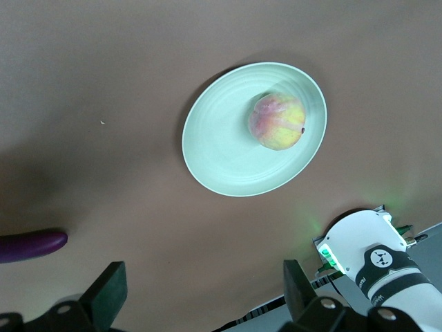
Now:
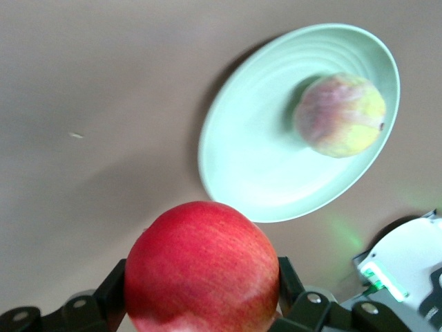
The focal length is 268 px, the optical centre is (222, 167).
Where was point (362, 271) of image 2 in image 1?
[320, 251]
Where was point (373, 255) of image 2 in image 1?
[328, 238]
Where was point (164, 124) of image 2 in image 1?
[160, 119]
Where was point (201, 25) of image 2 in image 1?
[185, 58]
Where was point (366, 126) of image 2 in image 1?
[288, 129]
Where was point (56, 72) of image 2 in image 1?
[94, 82]
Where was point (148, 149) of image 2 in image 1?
[148, 135]
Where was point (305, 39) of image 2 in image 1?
[255, 69]
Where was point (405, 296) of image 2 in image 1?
[347, 270]
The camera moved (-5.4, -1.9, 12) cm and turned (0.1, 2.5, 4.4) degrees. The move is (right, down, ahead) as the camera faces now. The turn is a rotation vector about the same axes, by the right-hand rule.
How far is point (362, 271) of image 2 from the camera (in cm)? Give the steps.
Match in image 1: (320, 251)
Lens distortion: small
With the camera's turn undone = (320, 251) rotated by (-0.1, -2.5, -4.4) degrees = (313, 243)
Disparity in x = 313 - 362 = -49 px
Pixels from centre = 313 - 222 = 91 px
Depth = (focal length * move right - pixels from centre * move ahead) / disparity = (268 * (-5.4) - 91 * 12) / (-49) = (-1447.2 - 1092) / (-49) = -2539.2 / (-49) = 51.8 cm
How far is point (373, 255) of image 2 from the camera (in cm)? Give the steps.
Match in image 1: (328, 238)
Lens distortion: small
With the camera's turn undone = (328, 238) rotated by (-0.1, -2.5, -4.4) degrees = (320, 230)
Disparity in x = 320 - 373 = -53 px
Pixels from centre = 320 - 222 = 98 px
Depth = (focal length * move right - pixels from centre * move ahead) / disparity = (268 * (-5.4) - 98 * 12) / (-53) = (-1447.2 - 1176) / (-53) = -2623.2 / (-53) = 49.5 cm
